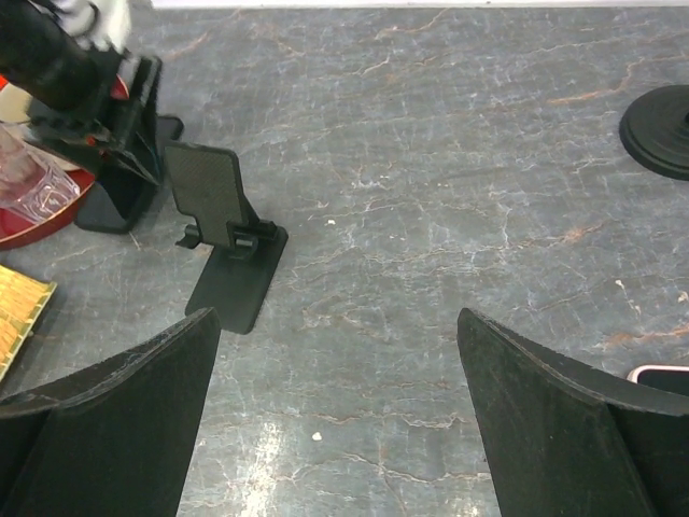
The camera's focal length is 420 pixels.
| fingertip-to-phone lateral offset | Right: 0.248 m. |
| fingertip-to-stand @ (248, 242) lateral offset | Left: 0.078 m. |
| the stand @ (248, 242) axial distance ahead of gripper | 0.165 m. |
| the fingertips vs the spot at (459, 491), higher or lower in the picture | Higher. |
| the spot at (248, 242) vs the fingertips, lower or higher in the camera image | Higher. |
